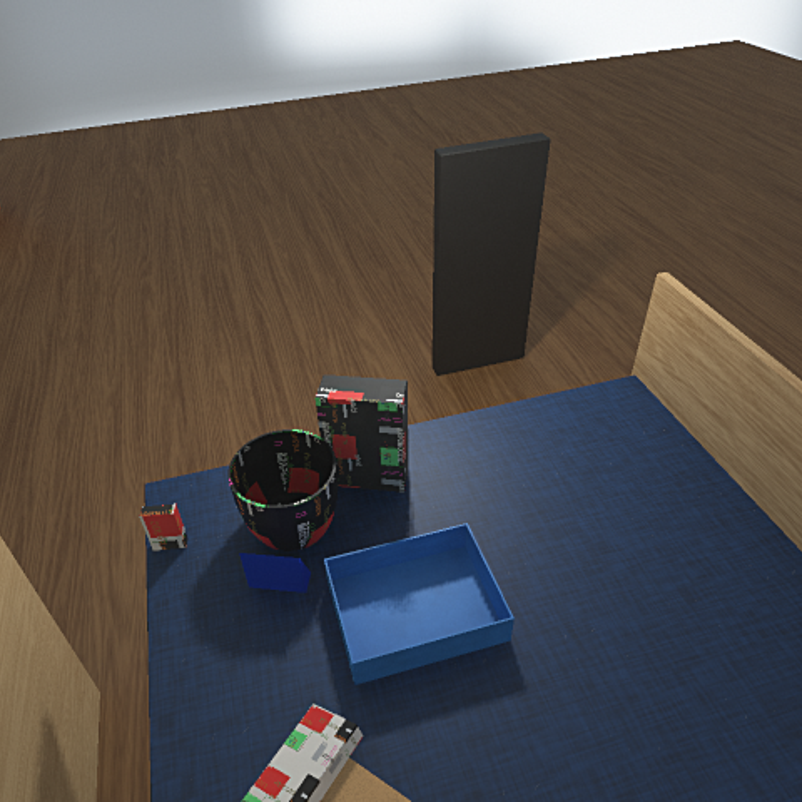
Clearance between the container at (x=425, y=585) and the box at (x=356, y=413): 13.6 cm
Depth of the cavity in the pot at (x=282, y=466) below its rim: 12.6 cm
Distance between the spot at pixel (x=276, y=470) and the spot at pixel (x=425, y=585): 31.8 cm
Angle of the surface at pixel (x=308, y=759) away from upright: 69°
